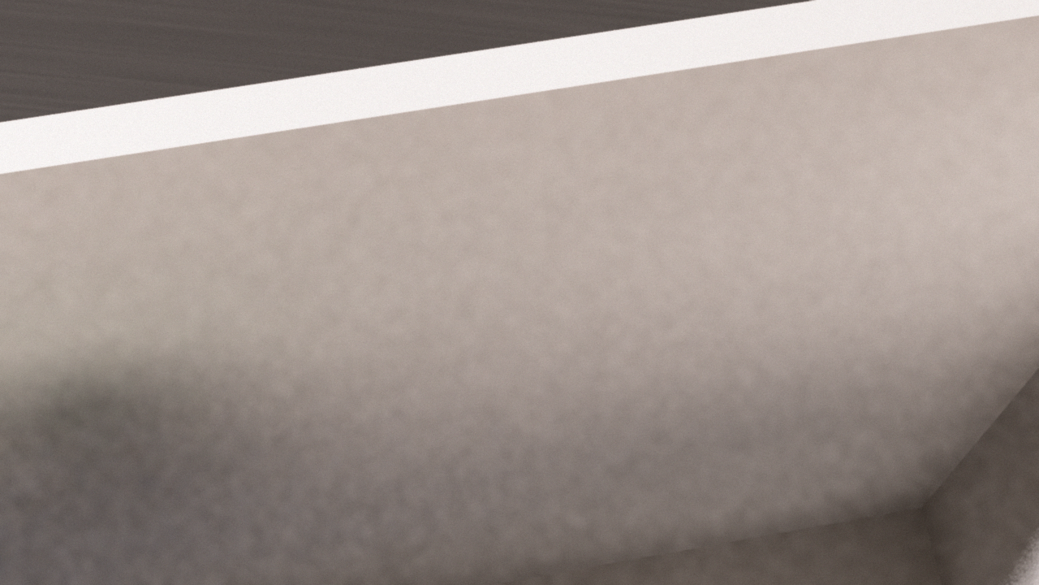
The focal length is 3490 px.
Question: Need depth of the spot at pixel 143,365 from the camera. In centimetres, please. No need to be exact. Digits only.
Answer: 43

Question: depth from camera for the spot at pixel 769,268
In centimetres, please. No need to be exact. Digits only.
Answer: 44

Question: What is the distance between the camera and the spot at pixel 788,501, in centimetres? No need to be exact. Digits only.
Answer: 56

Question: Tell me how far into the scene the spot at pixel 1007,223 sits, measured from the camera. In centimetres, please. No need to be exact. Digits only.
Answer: 45

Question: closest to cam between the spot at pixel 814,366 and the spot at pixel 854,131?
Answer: spot at pixel 854,131

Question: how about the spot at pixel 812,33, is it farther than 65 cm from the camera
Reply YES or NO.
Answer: NO.

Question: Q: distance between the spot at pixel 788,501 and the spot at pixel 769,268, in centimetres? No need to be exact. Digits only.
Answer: 13

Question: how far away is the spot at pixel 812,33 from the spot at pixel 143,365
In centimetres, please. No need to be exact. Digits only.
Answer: 10

